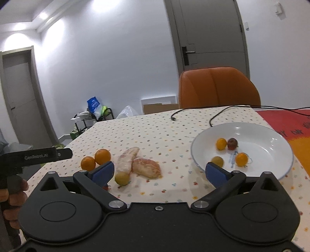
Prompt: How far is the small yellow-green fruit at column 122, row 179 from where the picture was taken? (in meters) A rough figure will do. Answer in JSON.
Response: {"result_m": 0.25}

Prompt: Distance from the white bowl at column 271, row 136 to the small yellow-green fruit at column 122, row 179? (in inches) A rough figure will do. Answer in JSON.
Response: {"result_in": 13}

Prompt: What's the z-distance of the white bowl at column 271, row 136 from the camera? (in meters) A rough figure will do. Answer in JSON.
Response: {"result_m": 0.25}

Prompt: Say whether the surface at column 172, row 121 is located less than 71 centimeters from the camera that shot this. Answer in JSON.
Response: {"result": true}

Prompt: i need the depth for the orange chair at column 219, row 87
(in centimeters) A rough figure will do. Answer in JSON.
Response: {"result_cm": 70}

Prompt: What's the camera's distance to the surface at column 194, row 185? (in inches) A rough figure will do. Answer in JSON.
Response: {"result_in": 9}

